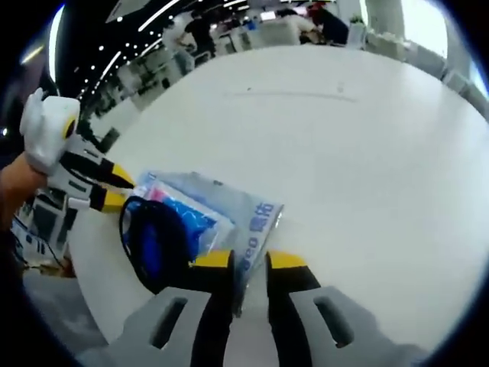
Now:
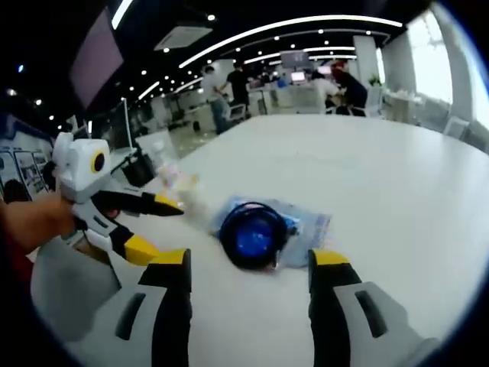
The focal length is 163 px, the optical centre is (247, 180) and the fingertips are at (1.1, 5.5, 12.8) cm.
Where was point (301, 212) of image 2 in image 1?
[236, 198]
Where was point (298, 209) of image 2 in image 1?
[231, 190]
